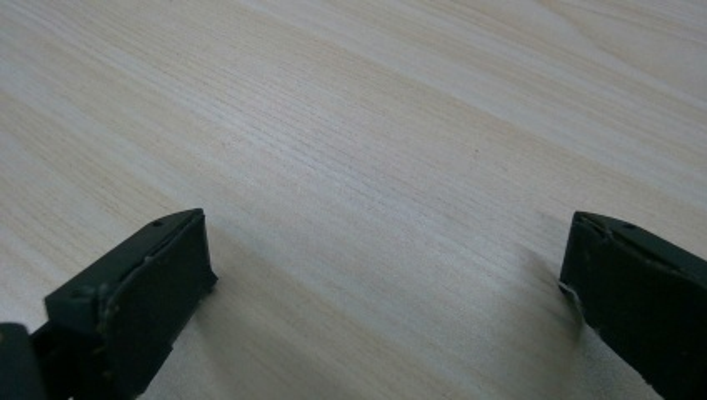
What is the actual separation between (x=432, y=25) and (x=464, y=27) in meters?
0.01

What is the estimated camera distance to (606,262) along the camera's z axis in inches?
2.86

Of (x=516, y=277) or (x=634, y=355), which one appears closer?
(x=634, y=355)

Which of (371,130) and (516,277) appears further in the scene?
(371,130)

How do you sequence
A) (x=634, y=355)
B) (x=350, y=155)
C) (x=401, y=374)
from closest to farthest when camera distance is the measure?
(x=634, y=355) < (x=401, y=374) < (x=350, y=155)

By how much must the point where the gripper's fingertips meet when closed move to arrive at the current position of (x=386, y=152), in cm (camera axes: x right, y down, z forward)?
(0.2, -2.2, 0.7)

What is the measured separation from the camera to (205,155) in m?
0.12

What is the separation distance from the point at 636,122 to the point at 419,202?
83 mm

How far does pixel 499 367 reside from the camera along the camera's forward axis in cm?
9.2

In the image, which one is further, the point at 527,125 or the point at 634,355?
the point at 527,125

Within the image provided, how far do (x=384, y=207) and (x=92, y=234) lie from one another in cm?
8.8

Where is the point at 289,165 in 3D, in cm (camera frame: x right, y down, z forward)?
(-2.1, -1.1, 11.7)

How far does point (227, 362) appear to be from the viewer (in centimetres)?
9.2

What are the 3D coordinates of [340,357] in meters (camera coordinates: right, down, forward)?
(-0.003, 0.041, 0.093)

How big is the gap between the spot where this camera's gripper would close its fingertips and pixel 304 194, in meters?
0.03

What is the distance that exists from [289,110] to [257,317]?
70mm

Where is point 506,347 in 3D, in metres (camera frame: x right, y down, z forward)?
(0.040, 0.039, 0.094)

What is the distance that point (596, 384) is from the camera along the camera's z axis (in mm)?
90

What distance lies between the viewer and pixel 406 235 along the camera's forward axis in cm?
10.7

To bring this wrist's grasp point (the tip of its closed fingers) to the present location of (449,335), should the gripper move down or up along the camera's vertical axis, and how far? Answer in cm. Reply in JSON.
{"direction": "down", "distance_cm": 2.9}

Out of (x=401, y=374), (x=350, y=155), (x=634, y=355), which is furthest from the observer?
(x=350, y=155)

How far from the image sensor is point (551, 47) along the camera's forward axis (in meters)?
0.14

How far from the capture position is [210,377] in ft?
0.30

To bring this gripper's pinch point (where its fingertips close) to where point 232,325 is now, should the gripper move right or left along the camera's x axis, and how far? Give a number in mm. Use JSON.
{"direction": "left", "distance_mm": 41}

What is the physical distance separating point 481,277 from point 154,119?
4.67 inches

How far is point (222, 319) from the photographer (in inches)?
3.82
